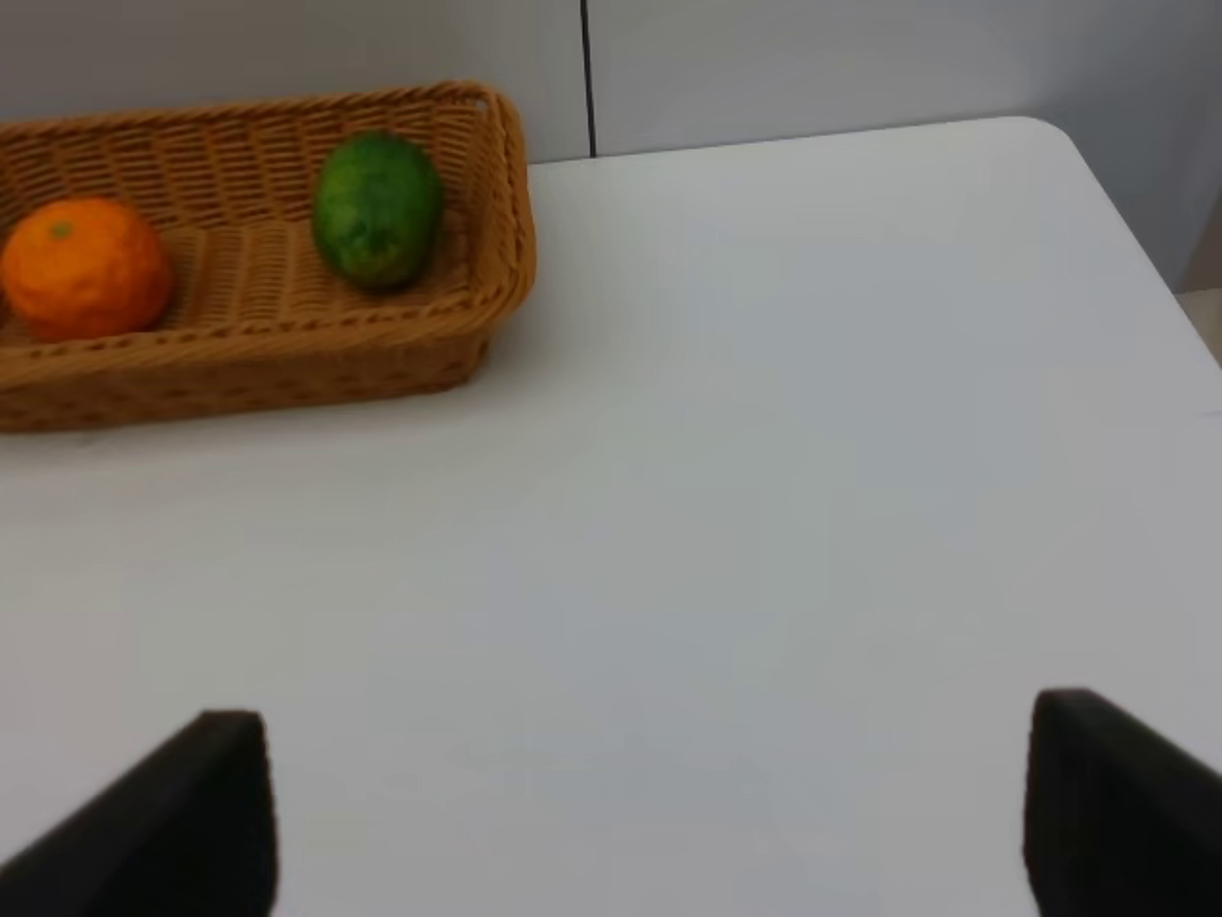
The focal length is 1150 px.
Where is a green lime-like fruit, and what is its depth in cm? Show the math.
Position in the image: (377, 209)
Edges: (379, 132), (379, 293)
Size in pixels = 293 − 132 = 161 px
Real size ≈ 6.9 cm
Depth = focal length × real size ÷ size in pixels = 1150 × 6.9 ÷ 161 = 49.3 cm
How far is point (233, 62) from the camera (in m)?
0.560
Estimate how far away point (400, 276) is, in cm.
51.5
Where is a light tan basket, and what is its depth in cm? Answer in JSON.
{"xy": [251, 373], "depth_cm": 47.3}
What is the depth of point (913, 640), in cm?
40.1
